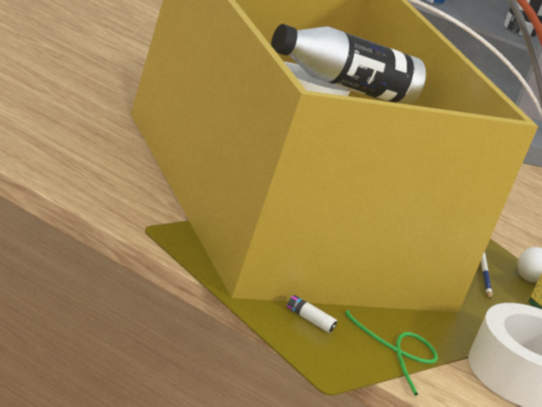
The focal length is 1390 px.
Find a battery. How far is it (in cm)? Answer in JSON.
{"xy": [312, 314], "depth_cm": 132.5}
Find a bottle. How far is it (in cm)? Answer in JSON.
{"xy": [352, 63], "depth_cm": 142.0}
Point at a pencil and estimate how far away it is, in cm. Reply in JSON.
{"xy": [486, 276], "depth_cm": 151.9}
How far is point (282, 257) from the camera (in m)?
1.323
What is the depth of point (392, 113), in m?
1.279
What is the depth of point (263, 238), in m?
1.304
